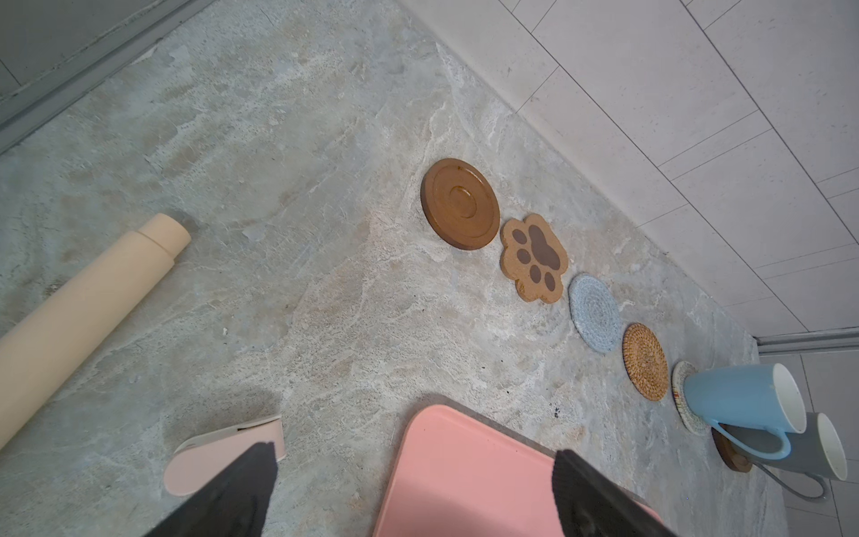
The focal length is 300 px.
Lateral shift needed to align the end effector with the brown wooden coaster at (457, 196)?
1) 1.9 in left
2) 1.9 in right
2) 1.9 in right
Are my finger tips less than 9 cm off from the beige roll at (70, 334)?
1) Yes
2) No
2) No
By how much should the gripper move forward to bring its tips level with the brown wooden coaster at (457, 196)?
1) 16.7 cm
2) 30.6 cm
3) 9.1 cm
2) 30.6 cm
